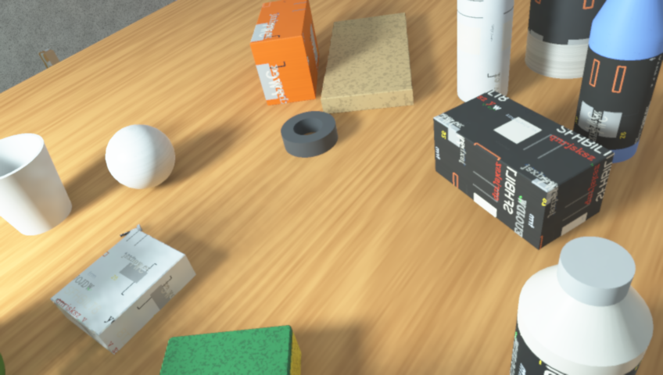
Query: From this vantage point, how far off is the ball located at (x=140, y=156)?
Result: 48.6 centimetres
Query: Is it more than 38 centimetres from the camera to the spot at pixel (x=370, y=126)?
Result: yes
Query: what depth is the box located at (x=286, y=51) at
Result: 57.0 centimetres
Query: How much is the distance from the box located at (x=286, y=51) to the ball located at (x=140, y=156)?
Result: 20.2 centimetres
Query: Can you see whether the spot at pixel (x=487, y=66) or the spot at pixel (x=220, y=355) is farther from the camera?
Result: the spot at pixel (x=487, y=66)
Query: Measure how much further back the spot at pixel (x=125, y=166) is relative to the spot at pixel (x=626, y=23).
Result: 11.8 centimetres
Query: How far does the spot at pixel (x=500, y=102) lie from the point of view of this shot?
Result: 43.3 centimetres
